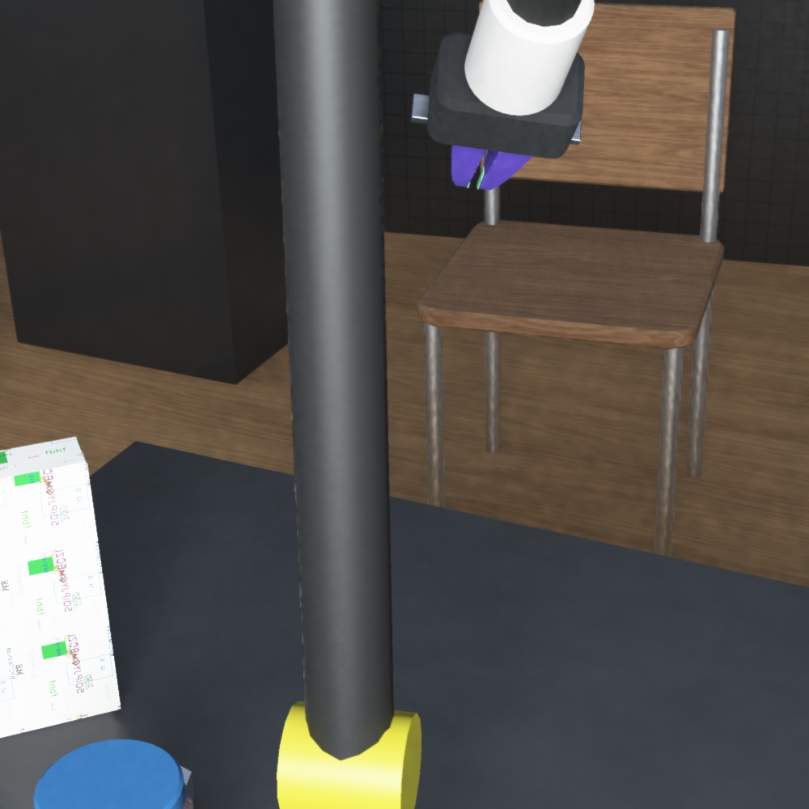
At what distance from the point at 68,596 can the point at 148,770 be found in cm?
21.1

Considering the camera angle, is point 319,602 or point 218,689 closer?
point 319,602

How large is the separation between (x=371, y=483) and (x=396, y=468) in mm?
2288

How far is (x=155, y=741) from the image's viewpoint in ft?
3.39

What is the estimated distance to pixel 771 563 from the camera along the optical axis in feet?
8.60

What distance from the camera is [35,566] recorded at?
996mm

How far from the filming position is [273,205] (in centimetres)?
329.1

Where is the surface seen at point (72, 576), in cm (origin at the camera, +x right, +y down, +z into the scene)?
(-21.3, 11.0, 100.8)

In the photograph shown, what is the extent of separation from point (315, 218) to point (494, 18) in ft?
0.82

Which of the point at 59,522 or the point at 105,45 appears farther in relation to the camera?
the point at 105,45

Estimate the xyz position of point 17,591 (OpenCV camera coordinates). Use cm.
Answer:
(-24.5, 11.9, 99.9)

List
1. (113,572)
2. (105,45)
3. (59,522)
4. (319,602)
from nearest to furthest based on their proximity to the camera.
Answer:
(319,602)
(59,522)
(113,572)
(105,45)

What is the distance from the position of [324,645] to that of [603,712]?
407 millimetres

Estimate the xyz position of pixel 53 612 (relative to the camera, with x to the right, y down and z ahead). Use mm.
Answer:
(-226, 134, 1014)

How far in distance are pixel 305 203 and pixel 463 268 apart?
2.00 meters

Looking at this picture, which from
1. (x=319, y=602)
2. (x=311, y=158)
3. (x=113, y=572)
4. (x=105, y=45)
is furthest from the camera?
(x=105, y=45)

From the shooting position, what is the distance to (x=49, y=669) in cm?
103.1

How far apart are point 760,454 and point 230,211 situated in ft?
3.73

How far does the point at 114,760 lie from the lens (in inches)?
33.04

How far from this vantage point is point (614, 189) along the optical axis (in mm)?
3830

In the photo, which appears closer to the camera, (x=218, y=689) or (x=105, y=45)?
(x=218, y=689)

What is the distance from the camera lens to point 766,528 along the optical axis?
2.72 m

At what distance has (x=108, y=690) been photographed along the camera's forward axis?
105.4cm
